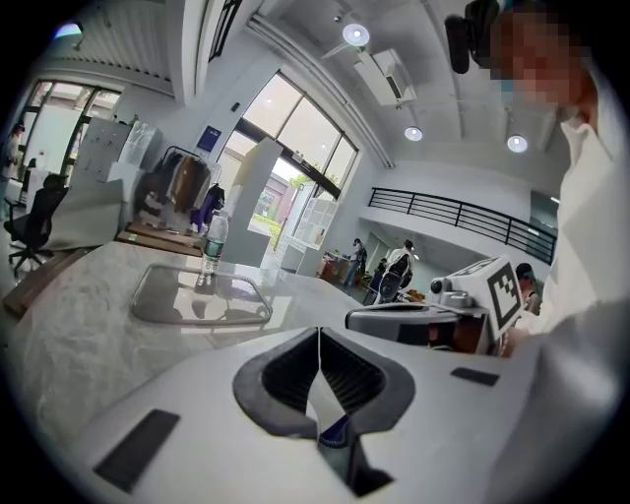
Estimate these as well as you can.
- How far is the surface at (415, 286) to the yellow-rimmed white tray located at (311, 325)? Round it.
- I don't see the yellow-rimmed white tray anywhere in the frame.
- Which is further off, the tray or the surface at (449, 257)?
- The surface at (449, 257) is further away.
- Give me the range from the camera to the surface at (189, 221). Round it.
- 2.1 m from the camera.
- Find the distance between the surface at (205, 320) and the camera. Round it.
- Roughly 0.3 m from the viewpoint.
